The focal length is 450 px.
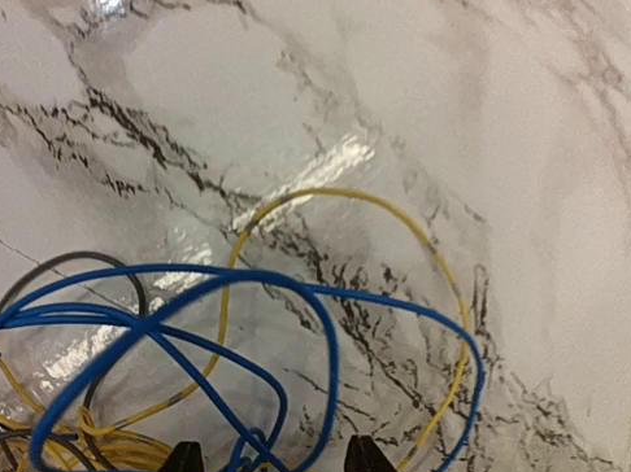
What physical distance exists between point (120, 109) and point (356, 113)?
6.8 centimetres

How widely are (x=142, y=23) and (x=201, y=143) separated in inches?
1.71

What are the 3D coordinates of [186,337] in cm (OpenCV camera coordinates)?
(-3.4, 2.7, 11.4)

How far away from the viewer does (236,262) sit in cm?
11.7

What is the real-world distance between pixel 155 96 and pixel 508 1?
5.00 inches

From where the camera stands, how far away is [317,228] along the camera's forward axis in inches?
4.79

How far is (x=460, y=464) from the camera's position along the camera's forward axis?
0.410 feet

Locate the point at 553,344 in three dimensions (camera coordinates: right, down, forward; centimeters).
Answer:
(8.0, 3.6, 13.2)

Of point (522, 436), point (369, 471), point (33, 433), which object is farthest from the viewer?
point (522, 436)

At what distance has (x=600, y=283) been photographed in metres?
0.137

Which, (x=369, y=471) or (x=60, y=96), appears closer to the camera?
(x=369, y=471)

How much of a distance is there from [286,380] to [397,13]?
116 millimetres

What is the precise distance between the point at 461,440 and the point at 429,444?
1.1 centimetres

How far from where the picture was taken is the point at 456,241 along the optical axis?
12.8cm

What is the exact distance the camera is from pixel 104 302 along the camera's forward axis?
111mm

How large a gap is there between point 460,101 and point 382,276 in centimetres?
6.0

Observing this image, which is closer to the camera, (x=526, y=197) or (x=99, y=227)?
(x=99, y=227)

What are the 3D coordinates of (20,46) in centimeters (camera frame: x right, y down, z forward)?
(-9.1, -6.1, 11.0)

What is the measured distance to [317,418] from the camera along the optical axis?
0.118m

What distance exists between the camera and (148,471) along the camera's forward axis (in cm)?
10.6

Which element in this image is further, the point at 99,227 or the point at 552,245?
the point at 552,245

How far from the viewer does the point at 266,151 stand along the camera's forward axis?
0.121 metres

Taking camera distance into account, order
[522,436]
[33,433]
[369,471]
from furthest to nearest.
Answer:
[522,436] → [33,433] → [369,471]
